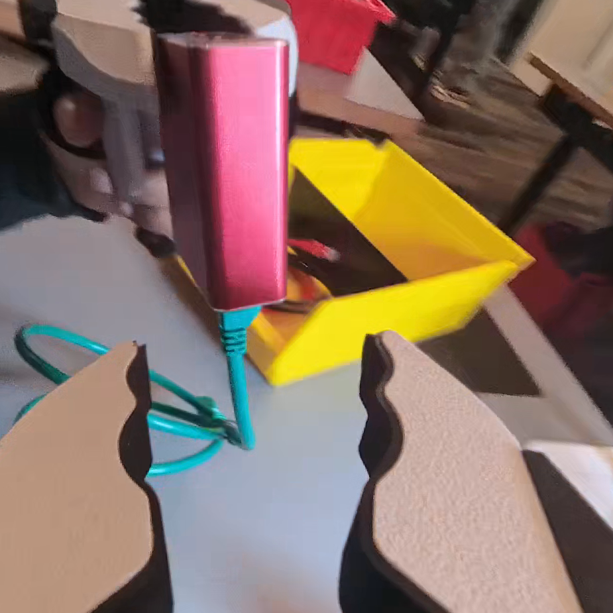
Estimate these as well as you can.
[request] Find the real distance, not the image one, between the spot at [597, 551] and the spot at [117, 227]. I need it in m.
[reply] ~0.507 m
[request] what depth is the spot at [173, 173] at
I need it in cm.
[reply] The camera is 14.6 cm from the spot at [173, 173].
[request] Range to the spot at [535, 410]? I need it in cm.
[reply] Roughly 54.5 cm from the viewpoint.
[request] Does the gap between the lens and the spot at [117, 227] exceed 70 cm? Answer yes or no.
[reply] No.
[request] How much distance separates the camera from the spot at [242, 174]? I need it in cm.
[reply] I'd estimate 13.3 cm.
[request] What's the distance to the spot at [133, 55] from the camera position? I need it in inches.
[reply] 5.7 in from the camera.
